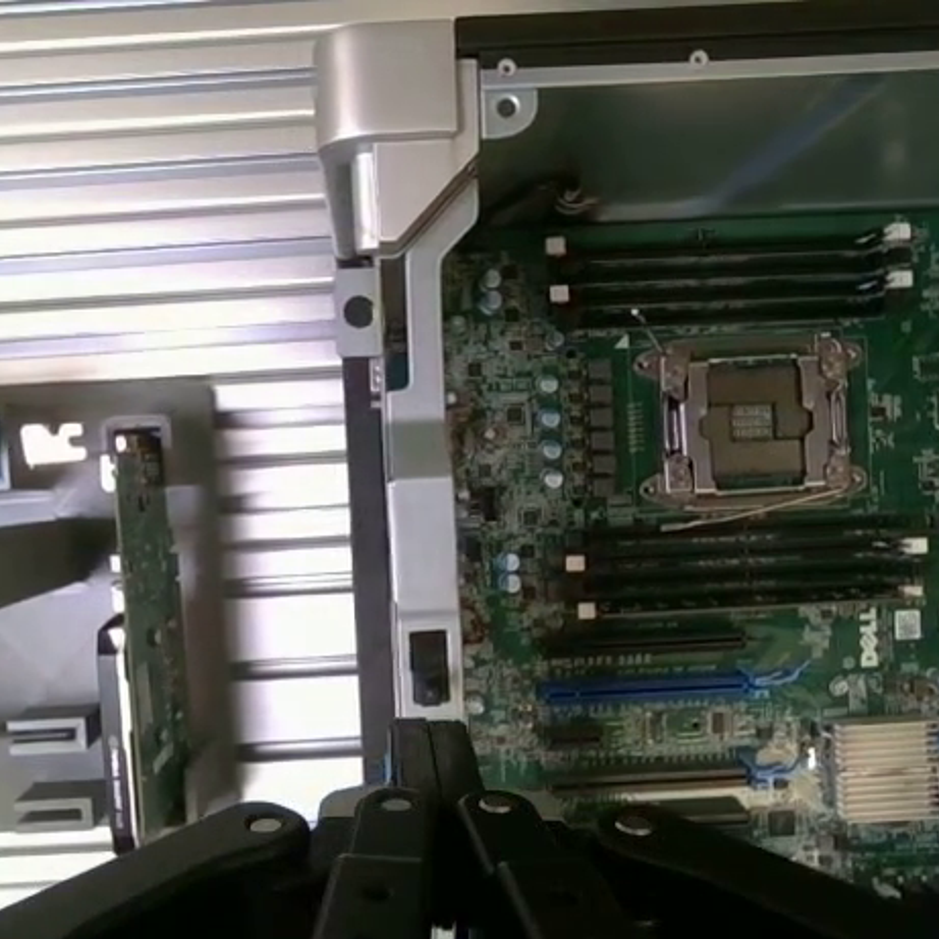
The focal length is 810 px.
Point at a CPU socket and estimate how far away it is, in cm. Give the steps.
Location: (752, 408)
Edges: (661, 426), (846, 419)
Size in pixels = sqrt((846 - 661)^2 + (426 - 419)^2) = 185 px
Real size: about 8.2 cm
Depth = focal length * real size / size in pixels = 810 * 8.2 / 185 = 35.9 cm
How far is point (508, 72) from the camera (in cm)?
20.7
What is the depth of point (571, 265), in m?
0.351
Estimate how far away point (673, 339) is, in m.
0.354
